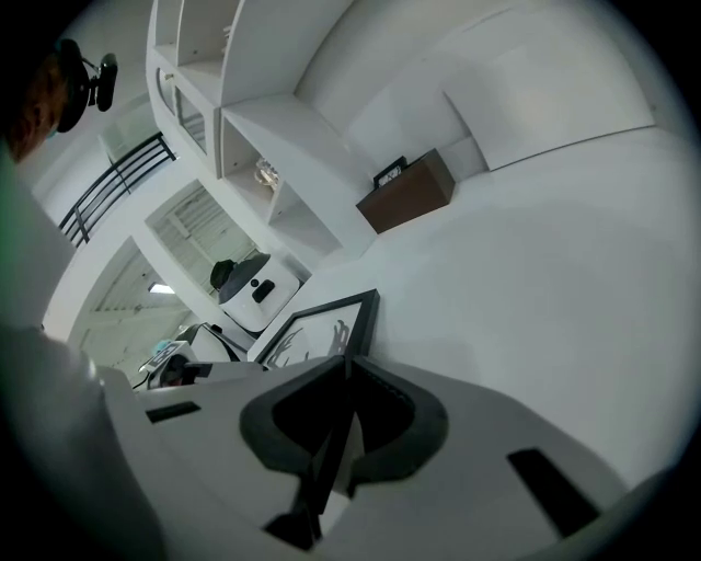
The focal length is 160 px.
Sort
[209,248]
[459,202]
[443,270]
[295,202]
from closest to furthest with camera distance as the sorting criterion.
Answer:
[443,270] < [459,202] < [295,202] < [209,248]

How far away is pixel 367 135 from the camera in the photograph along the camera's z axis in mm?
367

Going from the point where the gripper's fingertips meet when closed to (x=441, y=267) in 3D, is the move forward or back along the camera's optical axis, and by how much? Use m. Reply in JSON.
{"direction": "forward", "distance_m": 0.062}

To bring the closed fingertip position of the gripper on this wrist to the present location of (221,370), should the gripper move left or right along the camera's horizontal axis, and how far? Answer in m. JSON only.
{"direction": "left", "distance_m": 0.120}

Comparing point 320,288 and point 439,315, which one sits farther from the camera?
point 320,288

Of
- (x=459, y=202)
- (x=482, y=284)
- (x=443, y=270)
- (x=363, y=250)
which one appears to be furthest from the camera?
(x=363, y=250)

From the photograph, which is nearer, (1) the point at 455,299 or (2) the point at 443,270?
(1) the point at 455,299

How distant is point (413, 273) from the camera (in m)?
0.20

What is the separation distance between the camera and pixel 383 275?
24.4 centimetres

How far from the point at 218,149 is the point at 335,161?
359 mm

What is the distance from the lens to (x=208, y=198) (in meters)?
2.02

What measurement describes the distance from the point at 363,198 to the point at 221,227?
3898 millimetres

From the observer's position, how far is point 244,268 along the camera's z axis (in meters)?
0.98

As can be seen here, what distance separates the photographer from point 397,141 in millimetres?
342

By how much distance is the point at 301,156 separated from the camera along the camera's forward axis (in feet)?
1.08

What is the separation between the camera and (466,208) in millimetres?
220

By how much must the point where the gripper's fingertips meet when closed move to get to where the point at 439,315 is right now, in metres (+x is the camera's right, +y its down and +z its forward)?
(0.081, -0.020, 0.022)

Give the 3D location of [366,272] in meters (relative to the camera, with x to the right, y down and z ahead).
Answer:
(0.027, -0.007, 0.297)

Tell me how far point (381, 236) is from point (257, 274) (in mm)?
924

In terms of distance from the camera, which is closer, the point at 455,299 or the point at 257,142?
the point at 455,299

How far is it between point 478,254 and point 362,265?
22.4cm

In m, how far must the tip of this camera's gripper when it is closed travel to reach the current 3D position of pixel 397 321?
0.07

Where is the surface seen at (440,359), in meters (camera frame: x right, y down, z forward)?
(0.062, 0.058, 0.100)

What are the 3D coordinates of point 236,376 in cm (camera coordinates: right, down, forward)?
(-11.0, 9.6, 12.5)

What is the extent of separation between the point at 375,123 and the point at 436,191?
261 millimetres

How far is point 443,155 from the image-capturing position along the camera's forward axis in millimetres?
299

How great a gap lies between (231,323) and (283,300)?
83.4 cm
